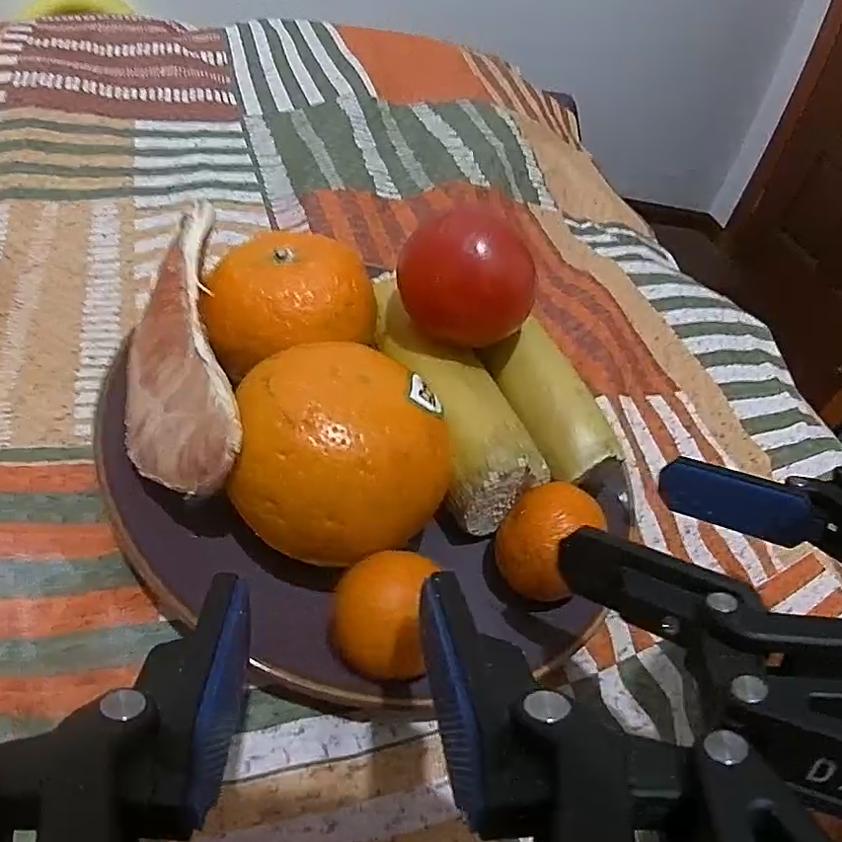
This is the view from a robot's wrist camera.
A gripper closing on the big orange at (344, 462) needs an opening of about two inches.
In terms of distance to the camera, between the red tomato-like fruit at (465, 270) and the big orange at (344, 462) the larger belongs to the red tomato-like fruit.
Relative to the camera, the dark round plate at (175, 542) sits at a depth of seven inches.
